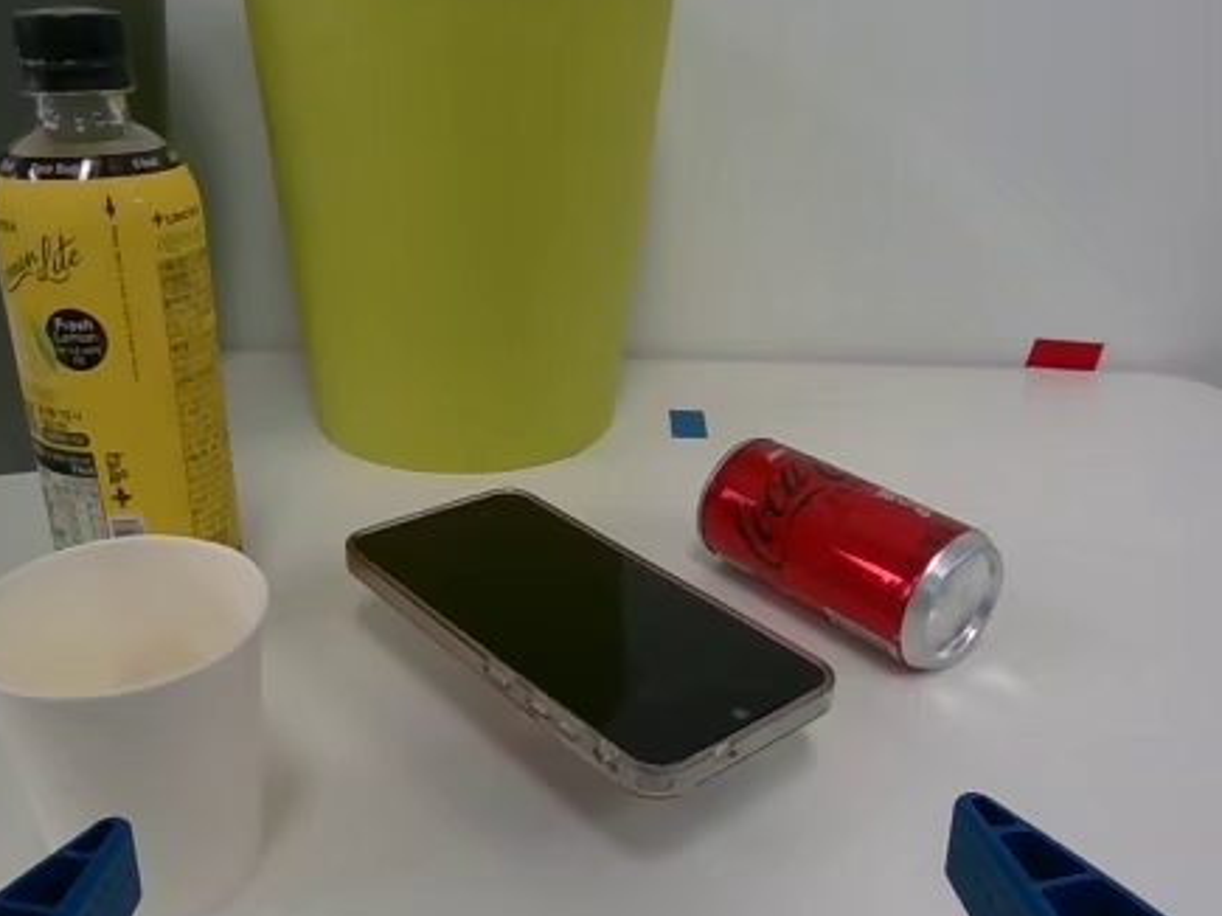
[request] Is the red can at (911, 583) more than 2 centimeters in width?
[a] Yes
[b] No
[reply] a
